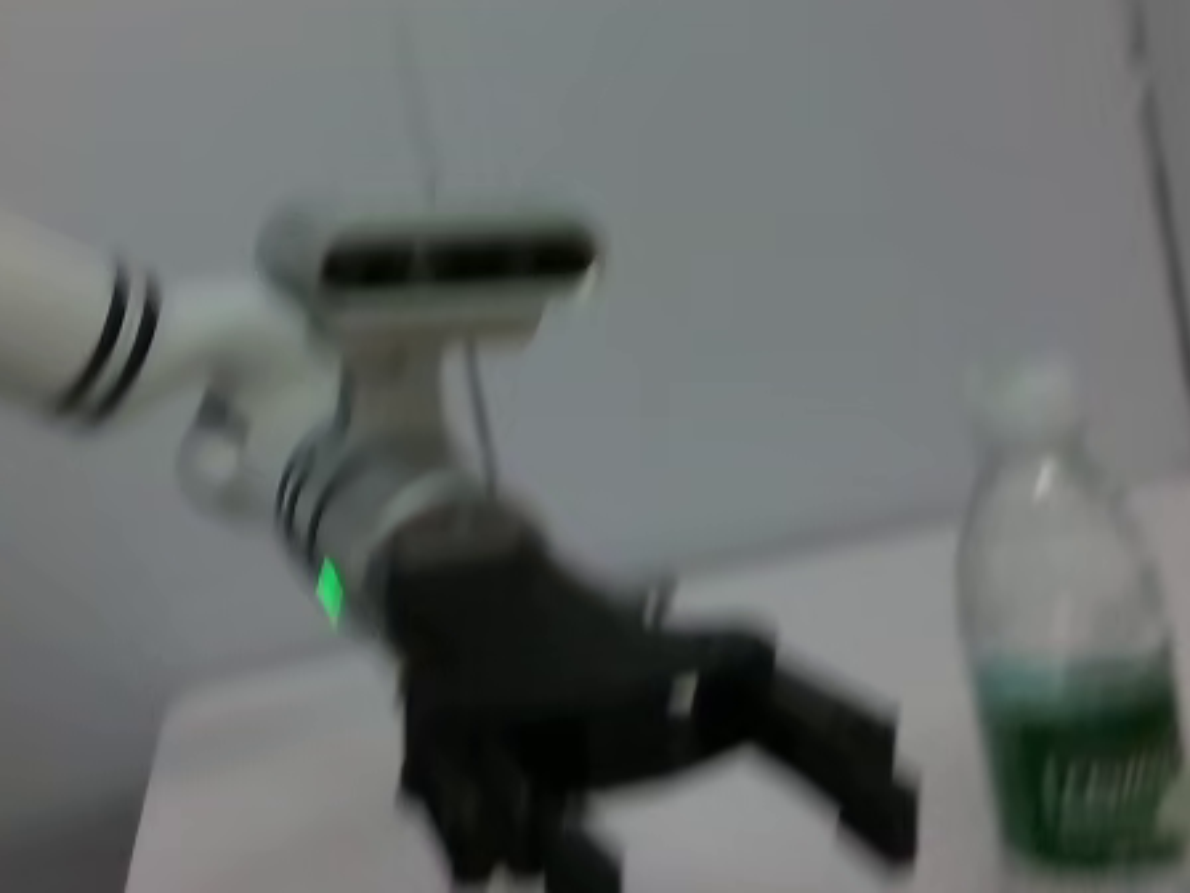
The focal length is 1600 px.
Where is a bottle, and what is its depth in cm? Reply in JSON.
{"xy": [1061, 599], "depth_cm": 46.6}
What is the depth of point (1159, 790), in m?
0.467
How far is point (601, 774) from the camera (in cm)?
39.7
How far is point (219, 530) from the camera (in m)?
0.882
